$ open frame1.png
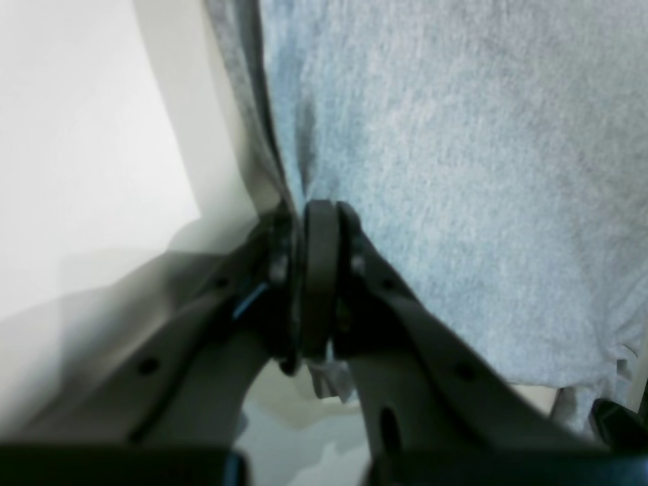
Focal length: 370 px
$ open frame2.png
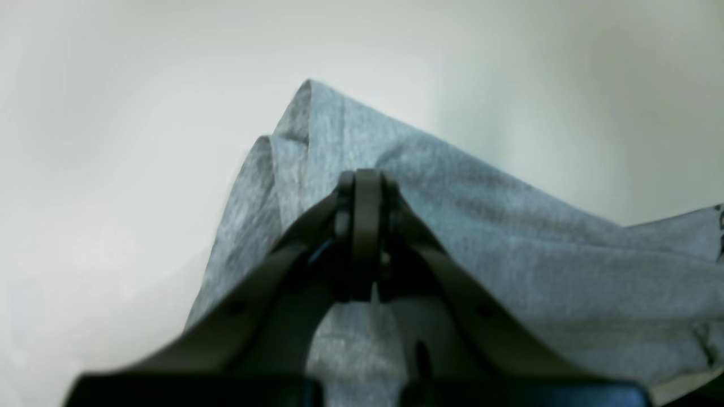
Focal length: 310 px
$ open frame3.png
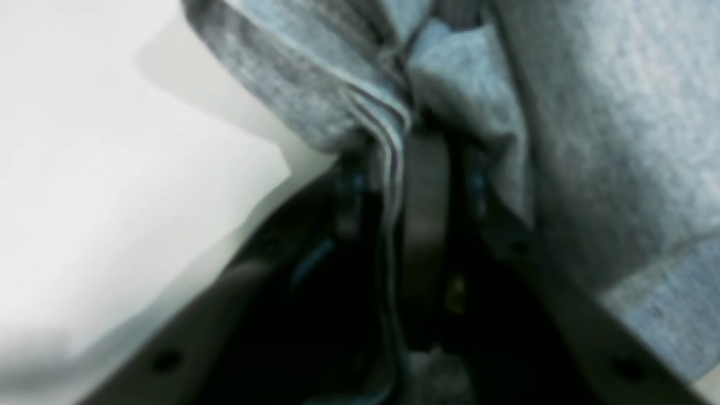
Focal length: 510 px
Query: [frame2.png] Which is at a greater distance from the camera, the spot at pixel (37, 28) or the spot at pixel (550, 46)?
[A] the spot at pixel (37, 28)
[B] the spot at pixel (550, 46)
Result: B
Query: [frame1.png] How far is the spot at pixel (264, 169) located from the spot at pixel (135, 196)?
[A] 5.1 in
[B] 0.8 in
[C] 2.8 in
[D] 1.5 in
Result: D
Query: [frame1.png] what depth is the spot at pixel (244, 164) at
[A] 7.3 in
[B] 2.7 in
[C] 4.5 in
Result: C
